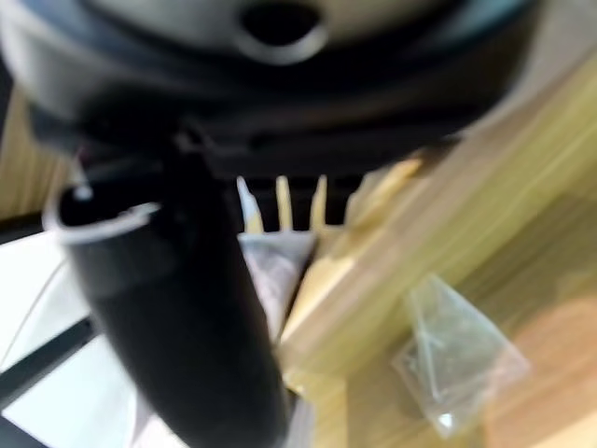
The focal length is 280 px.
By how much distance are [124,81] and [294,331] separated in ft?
0.397

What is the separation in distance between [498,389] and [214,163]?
0.279 meters

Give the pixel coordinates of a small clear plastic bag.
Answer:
(448, 363)

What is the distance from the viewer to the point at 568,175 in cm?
25.3

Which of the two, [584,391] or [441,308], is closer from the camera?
[584,391]

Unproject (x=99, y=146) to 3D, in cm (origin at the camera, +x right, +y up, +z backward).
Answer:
(-3.2, 1.4, -4.6)

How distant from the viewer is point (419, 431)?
26.8 centimetres

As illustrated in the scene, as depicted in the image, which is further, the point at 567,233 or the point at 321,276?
the point at 567,233

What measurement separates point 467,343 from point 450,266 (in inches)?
3.34

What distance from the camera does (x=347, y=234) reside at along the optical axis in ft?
0.485

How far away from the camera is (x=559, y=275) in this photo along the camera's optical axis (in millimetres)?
238

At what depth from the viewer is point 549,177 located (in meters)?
0.253

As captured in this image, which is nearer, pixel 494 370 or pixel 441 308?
pixel 494 370

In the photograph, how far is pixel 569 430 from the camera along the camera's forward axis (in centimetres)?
16.8

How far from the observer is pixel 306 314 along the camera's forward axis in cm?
13.6

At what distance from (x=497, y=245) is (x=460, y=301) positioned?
7.1 cm

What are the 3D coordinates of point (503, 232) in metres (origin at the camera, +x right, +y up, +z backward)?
(0.213, 0.001, -0.293)

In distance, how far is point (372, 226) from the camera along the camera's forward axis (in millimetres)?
128
